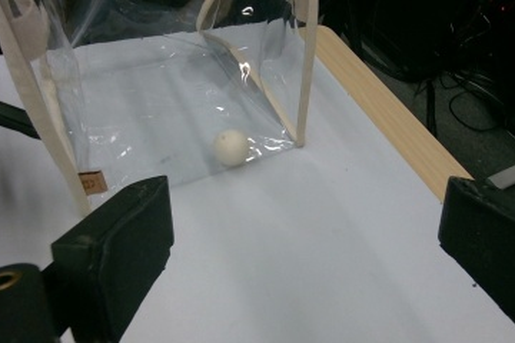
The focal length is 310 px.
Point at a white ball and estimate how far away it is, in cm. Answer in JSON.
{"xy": [232, 147], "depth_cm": 33.3}
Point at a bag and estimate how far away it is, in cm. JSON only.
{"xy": [170, 92], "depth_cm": 40.5}
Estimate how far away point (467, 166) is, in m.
1.302
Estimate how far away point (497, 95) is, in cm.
153.2
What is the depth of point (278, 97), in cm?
42.7
